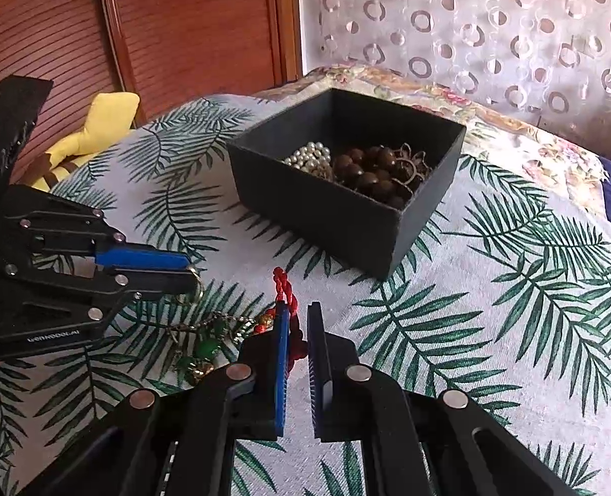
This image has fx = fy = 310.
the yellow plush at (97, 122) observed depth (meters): 0.49
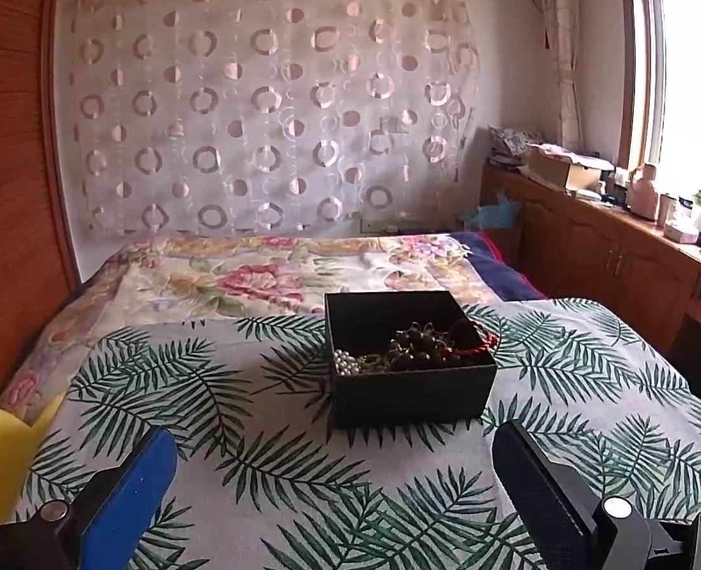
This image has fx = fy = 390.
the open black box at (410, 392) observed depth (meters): 0.29
